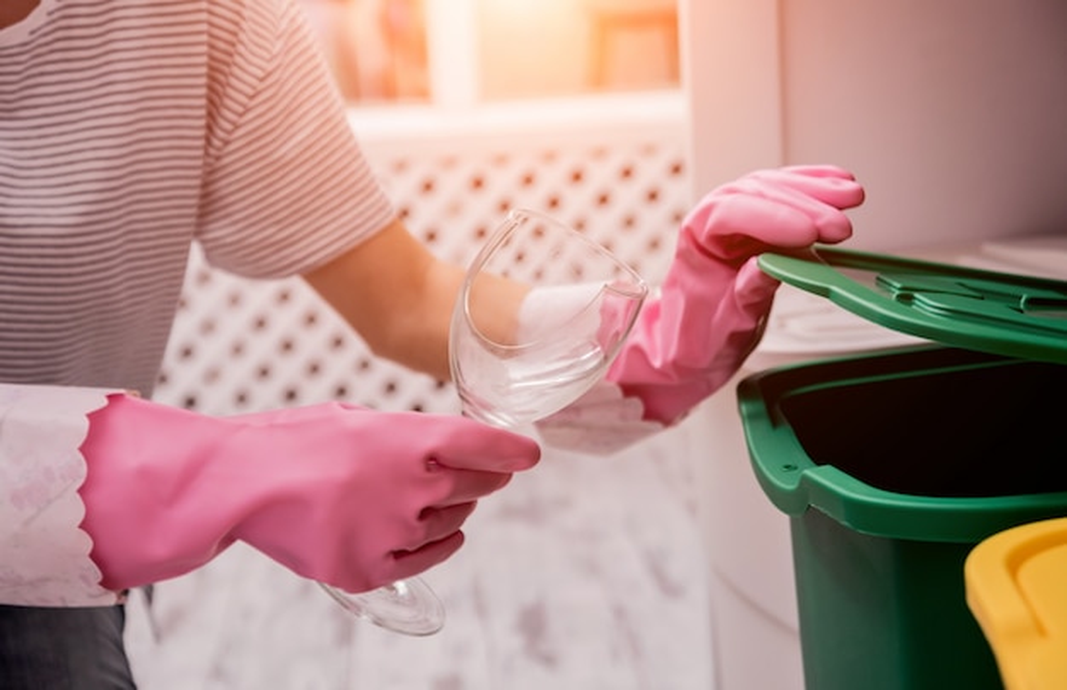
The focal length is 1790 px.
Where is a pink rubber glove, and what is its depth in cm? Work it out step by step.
Position in the image: (288, 488)
Edge pixels: (80, 491), (534, 464)
Size in the image = √((534 − 80)² + (491 − 464)²) = 455 px
Physical size ≈ 21.0 cm
Distance = focal length × physical size ÷ size in the image = 1790 × 21.0 ÷ 455 = 82.6 cm
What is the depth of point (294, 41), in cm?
105.1
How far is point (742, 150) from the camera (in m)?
1.128
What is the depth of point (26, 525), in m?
0.821
